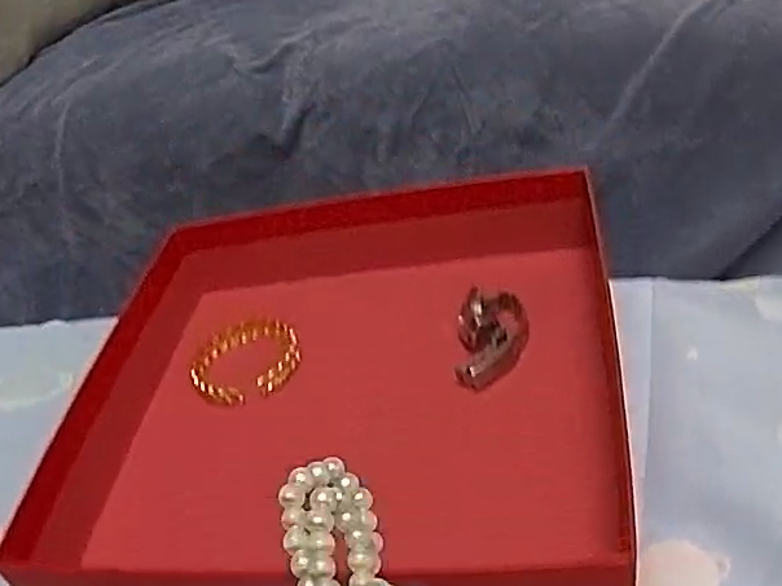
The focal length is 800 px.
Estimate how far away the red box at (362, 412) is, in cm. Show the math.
Physical span: about 25.1 cm
Endpoints: (61, 424), (622, 402)
Apparent span = sqrt((622 - 61)^2 + (424 - 402)^2) = 561 px
Distance = focal length * physical span / apparent span = 800 * 25.1 / 561 = 35.8 cm
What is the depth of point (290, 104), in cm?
84.1
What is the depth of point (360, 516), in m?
0.130
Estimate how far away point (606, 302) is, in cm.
31.2
